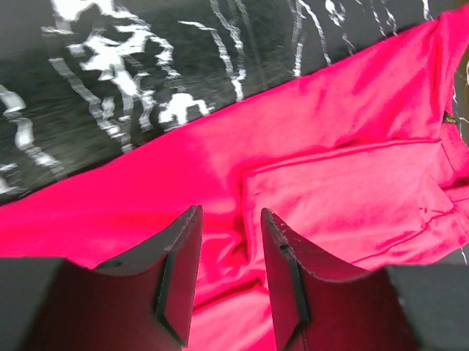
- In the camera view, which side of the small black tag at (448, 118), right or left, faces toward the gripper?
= left
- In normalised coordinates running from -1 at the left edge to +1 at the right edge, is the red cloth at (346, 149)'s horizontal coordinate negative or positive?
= positive
